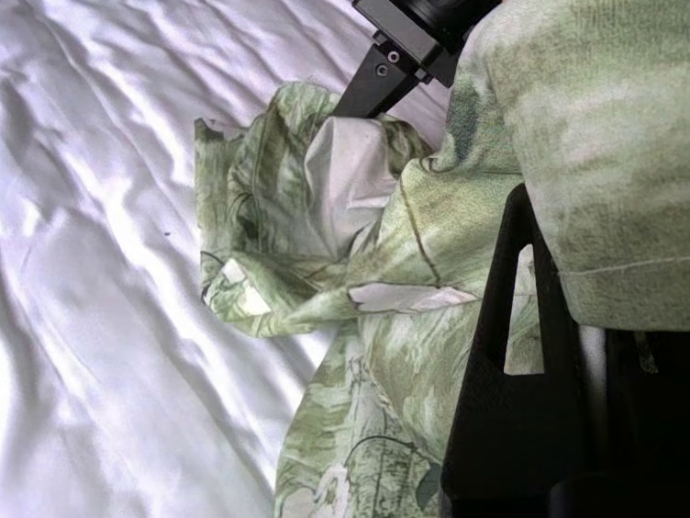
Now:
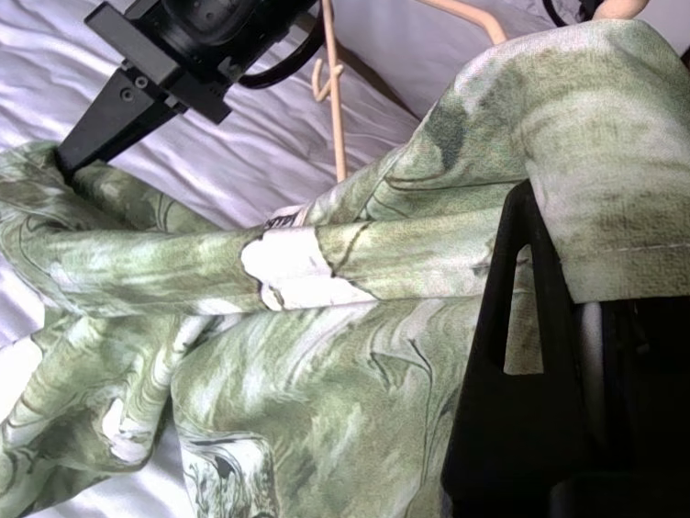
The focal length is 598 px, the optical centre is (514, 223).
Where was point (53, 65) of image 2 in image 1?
out of view
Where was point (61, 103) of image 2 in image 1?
[268, 12]
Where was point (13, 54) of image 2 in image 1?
out of view
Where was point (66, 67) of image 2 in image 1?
out of view
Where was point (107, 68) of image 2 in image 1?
out of view
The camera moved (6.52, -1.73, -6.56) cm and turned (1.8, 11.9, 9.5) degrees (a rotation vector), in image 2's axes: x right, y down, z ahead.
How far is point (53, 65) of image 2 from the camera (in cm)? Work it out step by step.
Same point in image 1: out of view, so can't triangulate
Estimated depth ≈ 63.1 cm
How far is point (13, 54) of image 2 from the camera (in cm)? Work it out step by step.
Same point in image 1: out of view, so can't triangulate
Estimated depth ≈ 61.5 cm
